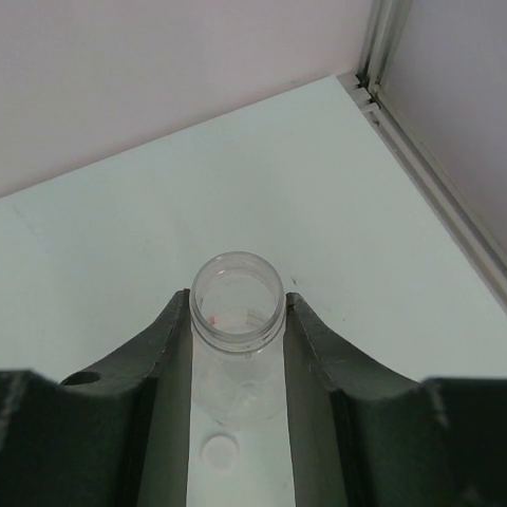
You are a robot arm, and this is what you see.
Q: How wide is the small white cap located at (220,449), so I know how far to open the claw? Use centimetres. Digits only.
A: 3
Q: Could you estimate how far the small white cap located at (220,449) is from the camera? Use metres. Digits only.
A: 0.36
